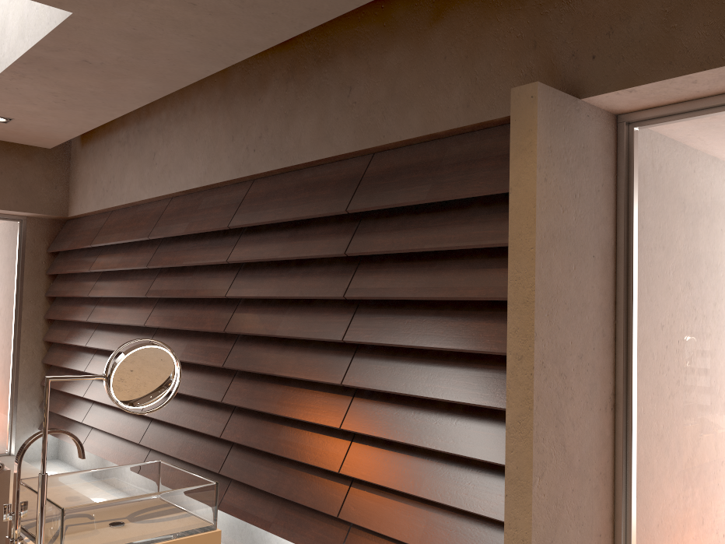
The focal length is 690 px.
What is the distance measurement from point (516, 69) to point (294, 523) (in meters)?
2.23

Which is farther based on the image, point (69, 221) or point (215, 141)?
point (69, 221)

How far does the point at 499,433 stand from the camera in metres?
2.43

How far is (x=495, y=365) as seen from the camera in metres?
2.49

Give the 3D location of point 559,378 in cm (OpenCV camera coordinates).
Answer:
(62, 34, 218)

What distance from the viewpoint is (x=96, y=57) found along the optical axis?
3.44 metres

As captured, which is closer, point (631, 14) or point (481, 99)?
point (631, 14)

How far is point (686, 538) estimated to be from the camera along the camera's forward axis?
224cm

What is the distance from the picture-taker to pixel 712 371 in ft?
7.25

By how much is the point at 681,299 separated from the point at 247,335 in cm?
222

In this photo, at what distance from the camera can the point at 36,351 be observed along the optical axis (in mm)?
5863

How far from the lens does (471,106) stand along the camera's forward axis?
2.64 m

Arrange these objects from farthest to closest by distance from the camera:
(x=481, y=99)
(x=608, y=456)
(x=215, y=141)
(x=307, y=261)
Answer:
(x=215, y=141), (x=307, y=261), (x=481, y=99), (x=608, y=456)

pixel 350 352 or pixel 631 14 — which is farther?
pixel 350 352

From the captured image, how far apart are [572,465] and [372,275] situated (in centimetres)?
116

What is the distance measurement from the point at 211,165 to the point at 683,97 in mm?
2665

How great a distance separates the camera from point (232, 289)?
3727mm

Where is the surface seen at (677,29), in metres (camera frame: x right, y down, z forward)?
(0.94, -0.73, 2.08)

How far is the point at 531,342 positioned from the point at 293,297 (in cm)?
147

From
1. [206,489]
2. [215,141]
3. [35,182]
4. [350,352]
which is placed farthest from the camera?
[35,182]

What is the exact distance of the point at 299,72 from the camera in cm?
348

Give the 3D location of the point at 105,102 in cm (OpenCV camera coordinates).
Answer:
(-156, -103, 419)

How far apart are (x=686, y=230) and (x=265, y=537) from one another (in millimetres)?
2592
